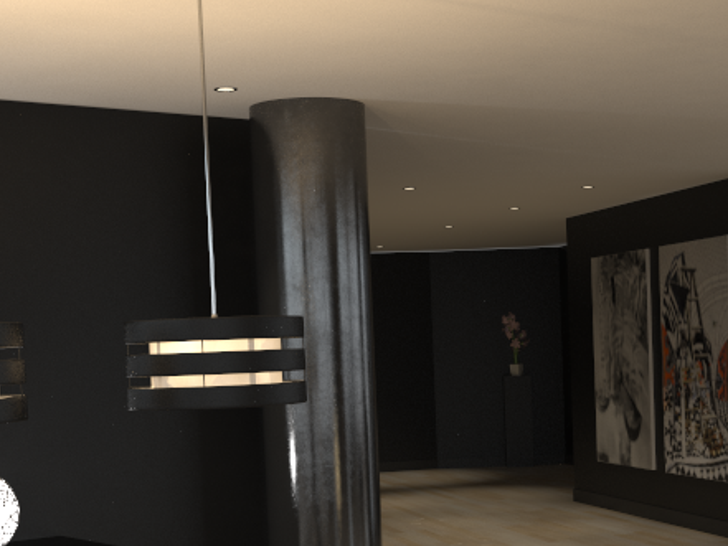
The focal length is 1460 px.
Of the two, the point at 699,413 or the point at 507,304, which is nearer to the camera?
the point at 699,413

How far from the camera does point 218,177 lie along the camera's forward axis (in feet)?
23.9

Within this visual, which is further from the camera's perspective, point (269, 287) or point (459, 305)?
point (459, 305)

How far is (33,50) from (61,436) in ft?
6.24

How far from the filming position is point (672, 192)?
466 inches

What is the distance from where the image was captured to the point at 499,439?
59.8 ft

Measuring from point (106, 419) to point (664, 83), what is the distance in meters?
3.02

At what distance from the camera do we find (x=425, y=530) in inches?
480

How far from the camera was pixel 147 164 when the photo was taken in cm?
707

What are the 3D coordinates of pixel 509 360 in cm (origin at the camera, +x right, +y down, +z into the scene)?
(183, 110, 1827)

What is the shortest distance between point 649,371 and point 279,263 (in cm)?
610

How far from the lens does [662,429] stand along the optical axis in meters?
12.0

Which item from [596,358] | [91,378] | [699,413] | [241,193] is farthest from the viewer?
[596,358]

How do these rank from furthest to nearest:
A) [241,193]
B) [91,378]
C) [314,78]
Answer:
[241,193], [91,378], [314,78]

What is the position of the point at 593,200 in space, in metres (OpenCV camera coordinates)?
(1.94, -0.61, 12.37)

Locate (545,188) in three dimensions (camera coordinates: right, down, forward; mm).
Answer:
(1401, -642, 11301)

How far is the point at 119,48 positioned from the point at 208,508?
2.48m

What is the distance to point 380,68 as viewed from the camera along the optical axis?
622 centimetres

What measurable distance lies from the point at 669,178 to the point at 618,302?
2132 millimetres

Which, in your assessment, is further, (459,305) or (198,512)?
(459,305)

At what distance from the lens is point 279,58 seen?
5.95 meters

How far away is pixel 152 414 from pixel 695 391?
5717 millimetres

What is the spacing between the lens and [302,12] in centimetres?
516
